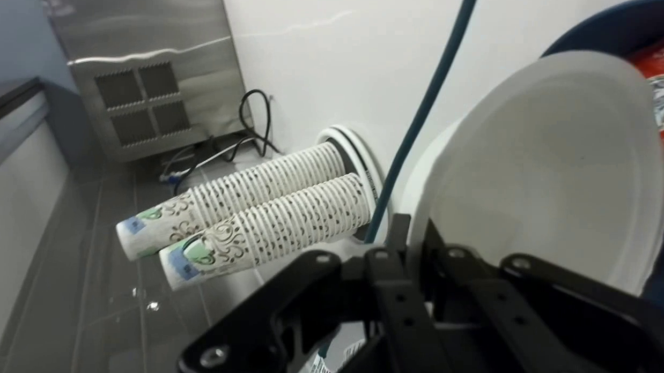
Find the real distance, not the image one, between the spot at pixel (580, 110) and the spot at pixel (287, 113). Measure in cm. Answer in JSON.
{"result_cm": 88.4}
Depth of the white bowl @ (549, 163) from the viewer? Measure in cm. Answer in JSON.
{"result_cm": 19.3}
Please estimate how far the spot at pixel (383, 114) lies from the spot at pixel (420, 88). Measure in cm. Answer in JSON.
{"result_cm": 10.2}
